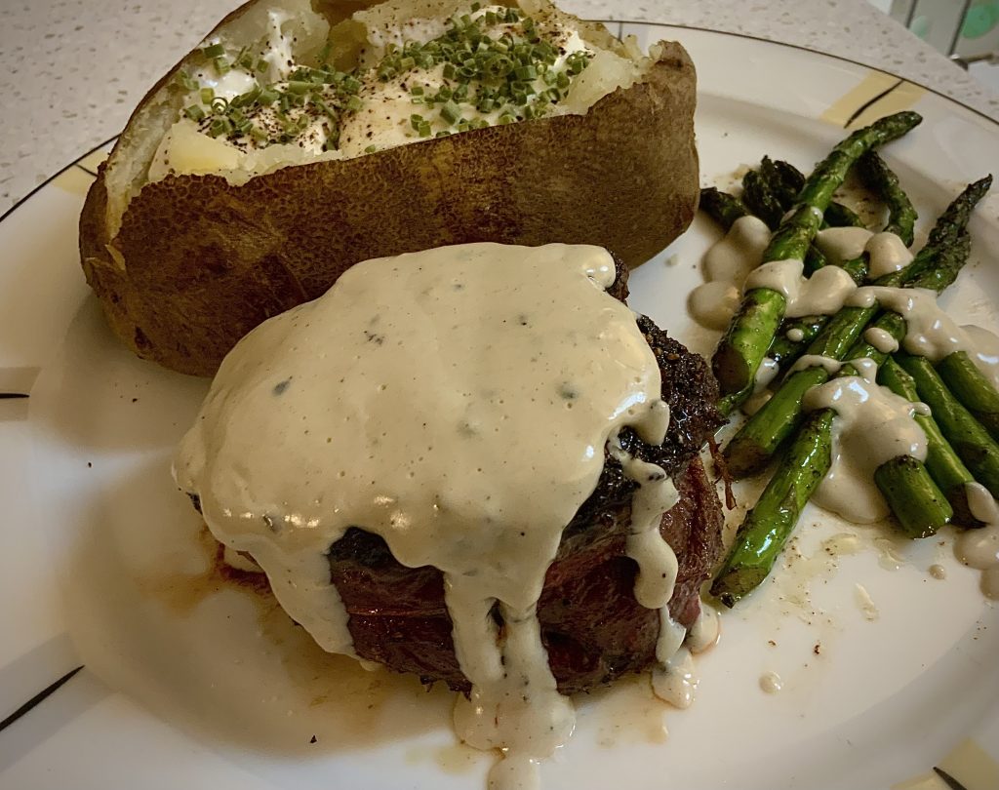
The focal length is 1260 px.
[request] Could you check which is nearer to the camera, the potato skin at (389, 213) or the steak at (580, 560)?
[reply] steak
[request] Can you tell how far the spot at (452, 67) is from the camera (inches)? Leave out the unit.
[reply] 10.7
[request] Which one is more in the foreground, the spot at (554, 380) or the asparagus spear at (849, 327)?
[reply] spot at (554, 380)
[request] Between the steak at (580, 560) and the potato skin at (389, 213), what's the distance (inches)? Leave out the unit.
[reply] 3.3
[request] Distance of the spot at (345, 414) from the lens (inches)? Leave out the unit.
[reply] 8.1
[request] How far into the scene is the spot at (659, 453), counting from the camera (inches)? Leave out the unit.
[reply] 8.1
